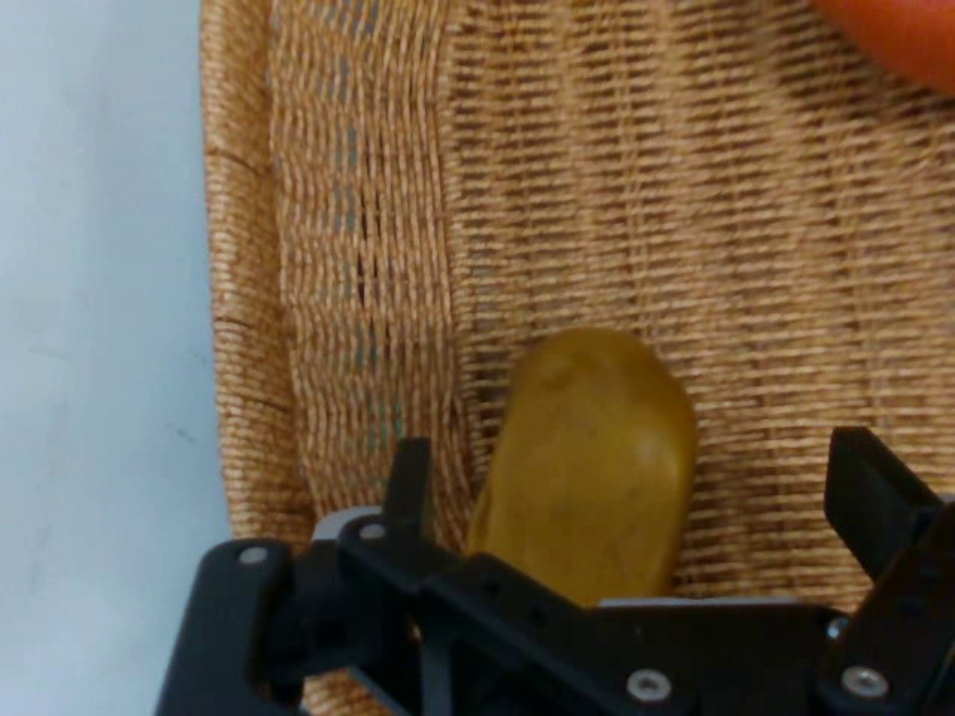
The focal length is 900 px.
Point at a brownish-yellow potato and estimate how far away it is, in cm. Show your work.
Location: (590, 464)
Edge pixels: (497, 439), (691, 493)
Span in the image = √((691 − 497)² + (493 − 439)²) = 201 px
Real span ≈ 4.9 cm
Depth = focal length × real span ÷ span in the image = 900 × 4.9 ÷ 201 = 21.9 cm
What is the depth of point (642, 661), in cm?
9.8
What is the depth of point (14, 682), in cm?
31.1
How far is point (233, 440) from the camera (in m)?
0.224
